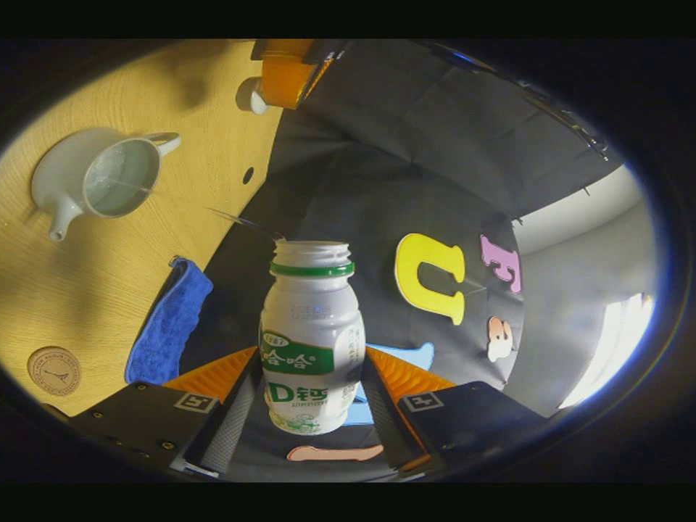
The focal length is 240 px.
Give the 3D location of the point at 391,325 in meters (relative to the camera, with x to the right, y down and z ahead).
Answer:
(0.110, 0.172, 0.556)

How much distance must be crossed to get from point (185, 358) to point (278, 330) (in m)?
0.457

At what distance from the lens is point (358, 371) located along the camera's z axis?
0.414 feet

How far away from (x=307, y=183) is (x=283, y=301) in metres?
0.594

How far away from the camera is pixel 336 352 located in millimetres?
110

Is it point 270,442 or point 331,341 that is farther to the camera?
point 270,442

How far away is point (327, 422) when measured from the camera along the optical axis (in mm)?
117

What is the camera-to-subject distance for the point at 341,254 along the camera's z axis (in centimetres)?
11.5

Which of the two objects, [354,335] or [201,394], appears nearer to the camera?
[201,394]

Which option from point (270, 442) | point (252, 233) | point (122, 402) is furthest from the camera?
point (252, 233)

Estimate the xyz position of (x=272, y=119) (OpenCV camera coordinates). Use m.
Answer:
(-0.171, -0.426, 0.499)

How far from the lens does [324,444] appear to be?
349 mm

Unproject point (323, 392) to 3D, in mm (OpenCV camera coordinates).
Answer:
(-10, 80, 111)

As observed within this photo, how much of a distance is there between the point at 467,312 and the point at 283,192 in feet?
2.142

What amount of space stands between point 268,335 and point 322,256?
0.053m

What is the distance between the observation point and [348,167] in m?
0.660

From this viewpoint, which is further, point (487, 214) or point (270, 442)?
point (487, 214)

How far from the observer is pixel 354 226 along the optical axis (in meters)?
0.639

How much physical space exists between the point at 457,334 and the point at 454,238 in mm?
328

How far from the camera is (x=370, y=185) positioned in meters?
0.666

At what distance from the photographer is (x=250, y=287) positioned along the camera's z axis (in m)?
0.480

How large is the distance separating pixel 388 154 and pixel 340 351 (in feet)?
2.463

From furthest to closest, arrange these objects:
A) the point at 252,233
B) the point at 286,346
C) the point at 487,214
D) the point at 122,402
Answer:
the point at 487,214, the point at 252,233, the point at 286,346, the point at 122,402
